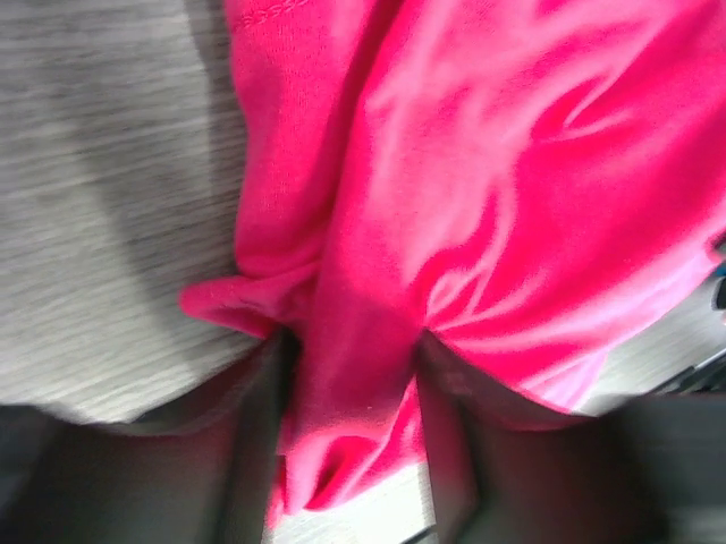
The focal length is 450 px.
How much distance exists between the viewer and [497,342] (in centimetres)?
14.2

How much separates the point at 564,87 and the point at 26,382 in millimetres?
161

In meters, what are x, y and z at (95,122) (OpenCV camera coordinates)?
(-0.056, -0.032, 0.093)

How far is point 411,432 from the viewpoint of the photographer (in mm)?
151

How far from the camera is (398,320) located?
12.0 centimetres

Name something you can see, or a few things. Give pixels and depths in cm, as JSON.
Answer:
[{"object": "red t-shirt", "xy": [454, 204], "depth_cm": 11.7}]

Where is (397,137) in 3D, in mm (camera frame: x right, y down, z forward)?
(8, -31, 101)

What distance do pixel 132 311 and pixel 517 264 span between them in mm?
111

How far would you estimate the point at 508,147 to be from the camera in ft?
0.384

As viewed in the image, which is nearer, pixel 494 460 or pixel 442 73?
pixel 494 460

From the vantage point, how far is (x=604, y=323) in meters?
0.143

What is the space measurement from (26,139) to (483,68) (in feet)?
0.323

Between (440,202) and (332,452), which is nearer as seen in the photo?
(440,202)

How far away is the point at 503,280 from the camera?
13.4 cm

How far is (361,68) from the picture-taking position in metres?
0.094

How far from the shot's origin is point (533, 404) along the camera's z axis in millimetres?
80
